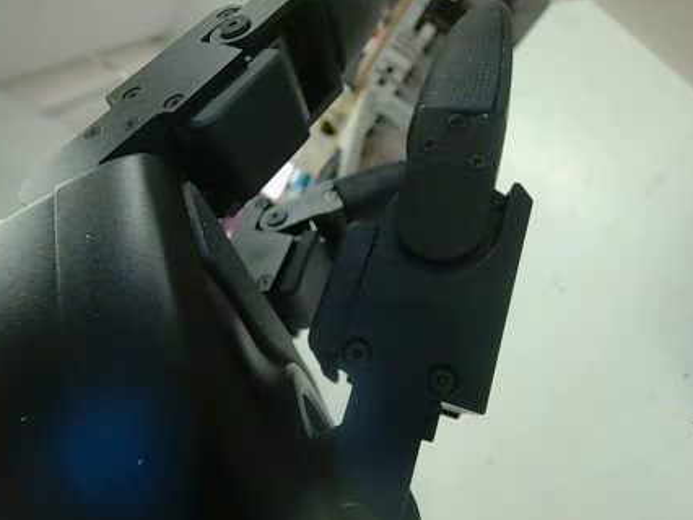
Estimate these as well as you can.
Q: distance camera the spot at (477,262)
A rough figure will do. Don't use digits.
A: Eighty-one millimetres.
Q: distance camera the spot at (472,330)
A rough figure will do. Don't use digits.
A: Seventy-eight millimetres.
Q: distance camera the spot at (542,179)
A rough figure will do. Don't use digits.
A: Three hundred eighty-five millimetres.
